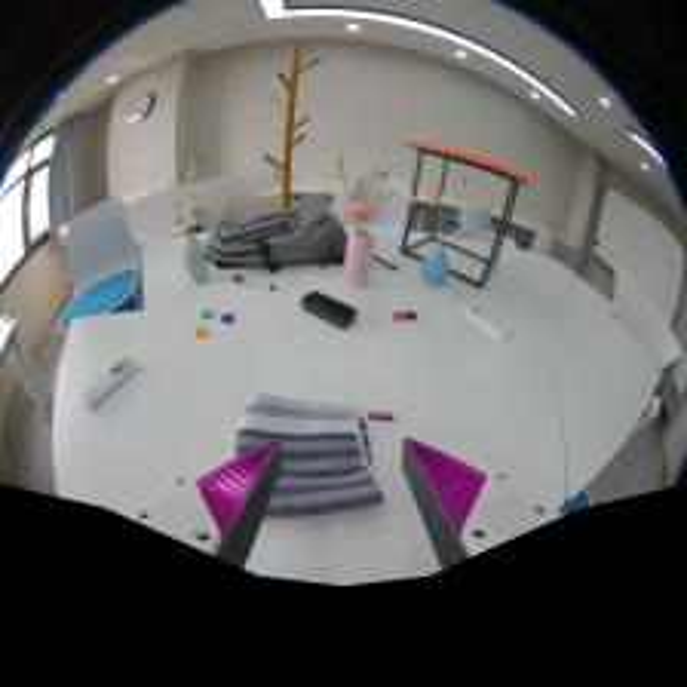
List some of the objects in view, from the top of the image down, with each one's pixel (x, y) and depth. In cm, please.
1. wooden coat rack: [283, 170], 108.7 cm
2. blue white chair: [391, 210], 156.1 cm
3. blue white chair: [473, 222], 220.4 cm
4. gray backpack: [305, 234], 76.4 cm
5. pink vase: [360, 246], 67.8 cm
6. green vase: [194, 259], 65.7 cm
7. blue vase: [437, 268], 77.7 cm
8. black case: [320, 305], 60.9 cm
9. white marker: [473, 314], 68.3 cm
10. striped cloth: [326, 449], 36.6 cm

